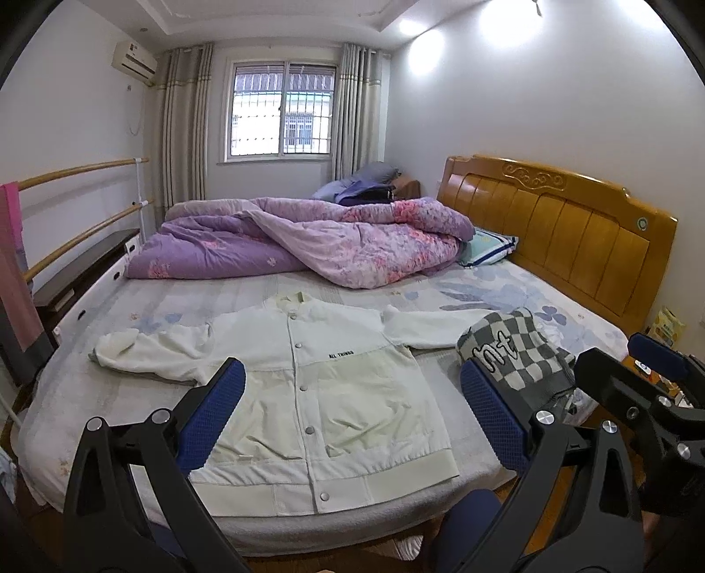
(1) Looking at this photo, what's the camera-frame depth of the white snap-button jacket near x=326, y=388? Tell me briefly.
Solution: Close to 1.8 ft.
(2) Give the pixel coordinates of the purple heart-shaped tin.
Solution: This image doesn't seem to have a purple heart-shaped tin in it.
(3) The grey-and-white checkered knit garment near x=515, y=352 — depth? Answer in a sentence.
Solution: It's about 1.8 ft away.
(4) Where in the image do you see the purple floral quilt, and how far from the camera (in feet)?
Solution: x=308, y=238, 3.5 ft
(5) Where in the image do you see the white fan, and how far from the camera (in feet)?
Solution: I can't answer that: there isn't a white fan in the photo.
